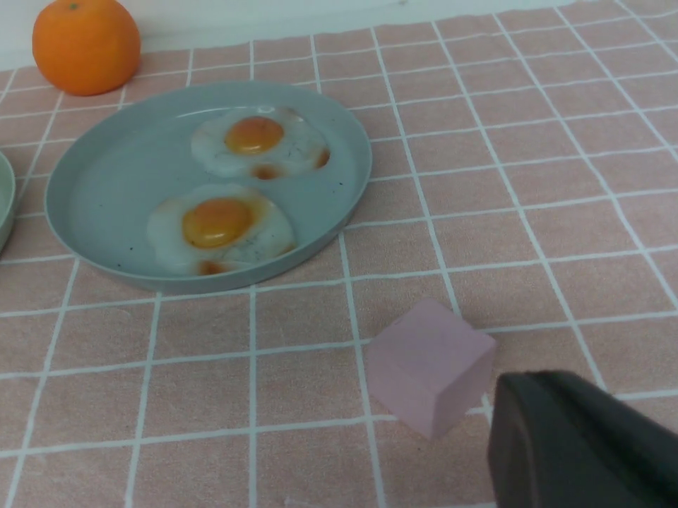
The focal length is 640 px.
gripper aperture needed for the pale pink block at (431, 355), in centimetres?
5.0 centimetres
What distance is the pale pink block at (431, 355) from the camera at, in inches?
9.3 inches
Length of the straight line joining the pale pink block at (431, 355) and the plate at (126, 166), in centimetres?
24.5 centimetres
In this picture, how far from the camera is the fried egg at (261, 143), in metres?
0.392 metres
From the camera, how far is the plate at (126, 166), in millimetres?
401 millimetres
